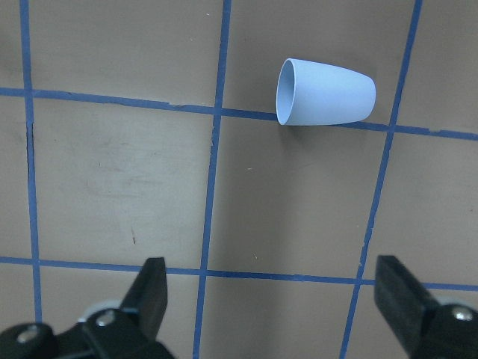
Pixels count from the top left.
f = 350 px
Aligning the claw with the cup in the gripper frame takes 6.3 cm right and 8.3 cm up.
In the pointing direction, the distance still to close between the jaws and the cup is 25.1 cm.
